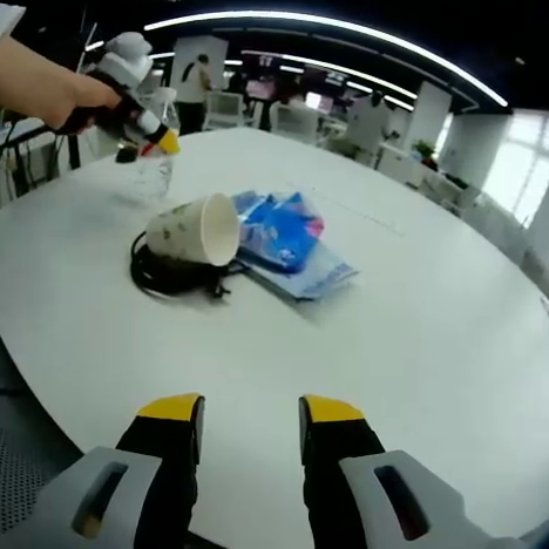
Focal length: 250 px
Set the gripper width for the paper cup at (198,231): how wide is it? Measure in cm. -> 5.4
